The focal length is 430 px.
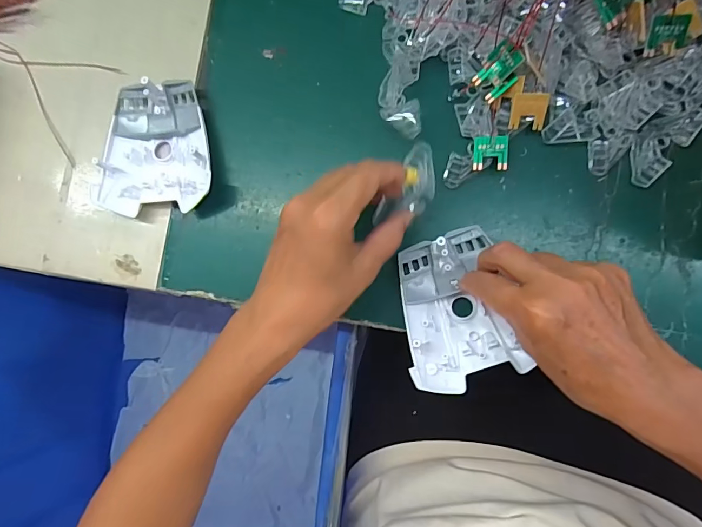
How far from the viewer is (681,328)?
0.308m

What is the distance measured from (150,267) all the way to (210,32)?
0.210 metres

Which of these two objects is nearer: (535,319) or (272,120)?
(535,319)

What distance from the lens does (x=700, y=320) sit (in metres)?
0.306

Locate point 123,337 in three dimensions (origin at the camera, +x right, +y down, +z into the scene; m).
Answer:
(-0.411, 0.133, 0.771)

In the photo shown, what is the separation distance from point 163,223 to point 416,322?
0.749 feet

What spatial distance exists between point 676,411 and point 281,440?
0.629 meters

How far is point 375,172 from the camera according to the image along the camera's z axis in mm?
259

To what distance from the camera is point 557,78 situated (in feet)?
1.031

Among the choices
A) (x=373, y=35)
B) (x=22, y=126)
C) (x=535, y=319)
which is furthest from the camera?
(x=22, y=126)

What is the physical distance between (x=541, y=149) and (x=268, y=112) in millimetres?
225

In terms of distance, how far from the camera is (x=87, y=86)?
0.381 meters

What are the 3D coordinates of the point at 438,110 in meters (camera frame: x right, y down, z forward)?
(0.070, -0.121, 0.338)

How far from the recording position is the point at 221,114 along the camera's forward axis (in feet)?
1.215

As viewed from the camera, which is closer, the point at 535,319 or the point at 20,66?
the point at 535,319

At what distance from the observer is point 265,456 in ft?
2.415

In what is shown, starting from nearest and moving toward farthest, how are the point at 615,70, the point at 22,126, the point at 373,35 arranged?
the point at 615,70, the point at 373,35, the point at 22,126

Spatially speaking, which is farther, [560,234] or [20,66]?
[20,66]

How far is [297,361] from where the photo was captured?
0.737 metres

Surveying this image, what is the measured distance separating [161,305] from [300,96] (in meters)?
0.544

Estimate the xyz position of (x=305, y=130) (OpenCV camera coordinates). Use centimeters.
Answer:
(-3.8, -11.1, 35.7)

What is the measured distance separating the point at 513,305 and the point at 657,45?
21.8 cm

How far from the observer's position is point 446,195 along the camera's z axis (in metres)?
0.341
